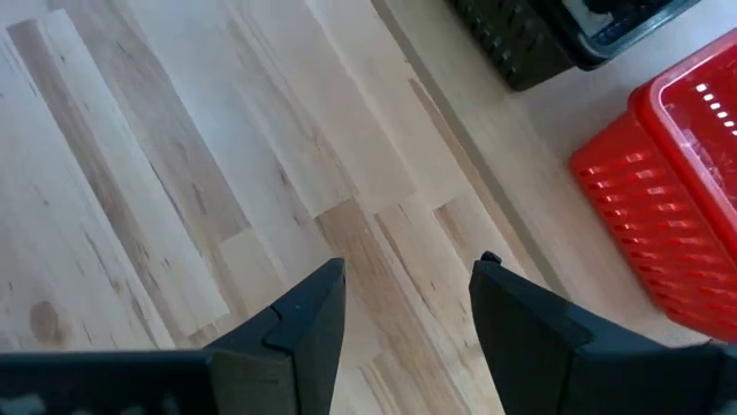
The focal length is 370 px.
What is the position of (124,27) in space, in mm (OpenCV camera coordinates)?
(-205, -150, 304)

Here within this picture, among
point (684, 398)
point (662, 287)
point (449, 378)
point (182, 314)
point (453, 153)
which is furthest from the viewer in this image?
point (453, 153)

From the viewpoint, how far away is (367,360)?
29.3 centimetres

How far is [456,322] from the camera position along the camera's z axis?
1.021 ft

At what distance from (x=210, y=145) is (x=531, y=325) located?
0.289 m

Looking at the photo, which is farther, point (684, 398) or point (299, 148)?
point (299, 148)

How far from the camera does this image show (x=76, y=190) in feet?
0.906

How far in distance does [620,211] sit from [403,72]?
23.4 cm

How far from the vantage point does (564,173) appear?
17.9 cm

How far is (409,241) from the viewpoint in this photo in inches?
12.42

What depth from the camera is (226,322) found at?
27.9cm

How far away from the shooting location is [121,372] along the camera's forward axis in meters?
0.034

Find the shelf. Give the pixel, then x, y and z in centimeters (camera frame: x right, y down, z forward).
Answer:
[506,137], at (6.3, -3.4, 17.7)

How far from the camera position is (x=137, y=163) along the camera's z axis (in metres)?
0.287

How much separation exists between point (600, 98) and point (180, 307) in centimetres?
30.3

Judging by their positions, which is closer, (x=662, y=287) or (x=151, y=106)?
(x=662, y=287)

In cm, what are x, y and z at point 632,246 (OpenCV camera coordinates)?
(11.7, 1.7, 16.7)

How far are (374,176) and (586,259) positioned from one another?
0.184 m
